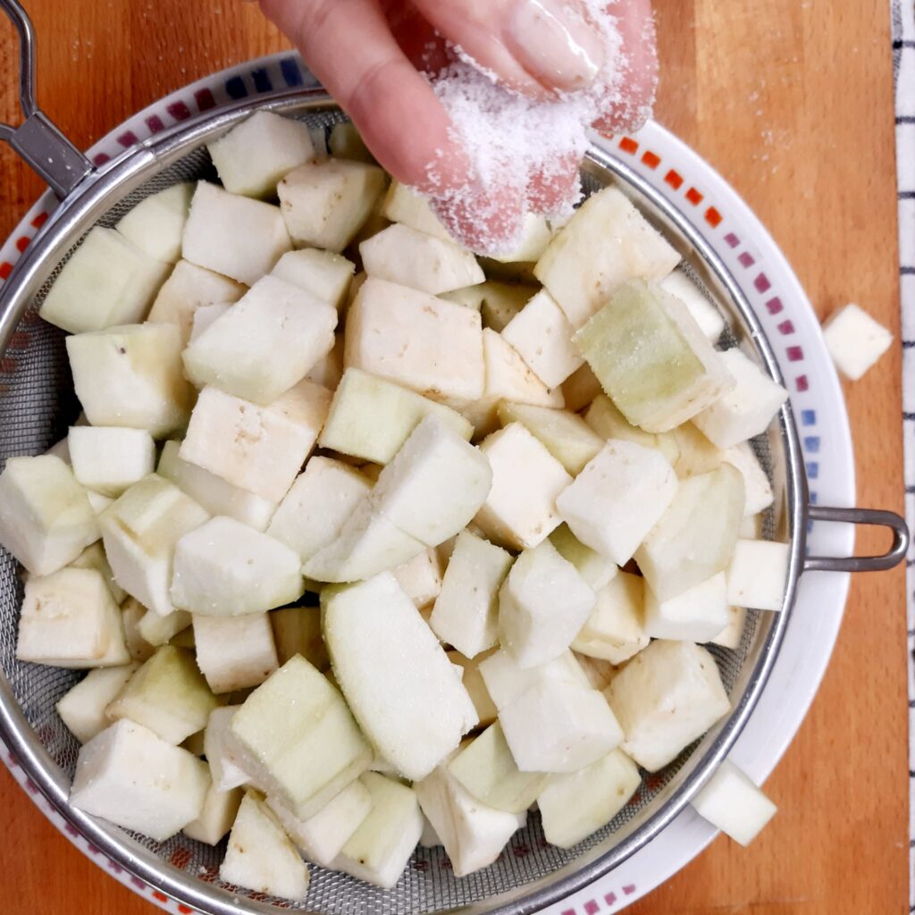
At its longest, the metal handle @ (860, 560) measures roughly 2.7 cm.
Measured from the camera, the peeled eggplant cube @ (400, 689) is 33.0 cm away.
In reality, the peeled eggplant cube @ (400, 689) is 2.6 cm wide.
